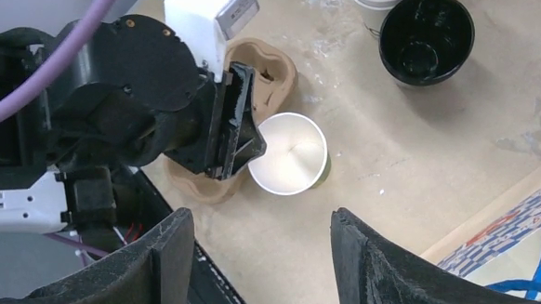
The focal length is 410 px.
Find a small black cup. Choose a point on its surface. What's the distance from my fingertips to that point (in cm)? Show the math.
Where the fingertips would meet: pixel (261, 214), depth ≈ 15.0 cm
Small black cup: pixel (427, 36), depth ≈ 46.2 cm
Forward = object depth − fingertip depth = 46.2 − 15.0 = 31.2 cm
Right of the fingertips ≈ 18.7 cm
Down from the fingertips ≈ -17.2 cm
Total distance = √(forward² + right² + down²) = √(31.2² + 18.7² + (-17.2)²) = 40.2 cm
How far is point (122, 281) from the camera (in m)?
0.080
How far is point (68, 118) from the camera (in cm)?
22.0
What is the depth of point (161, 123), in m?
0.244
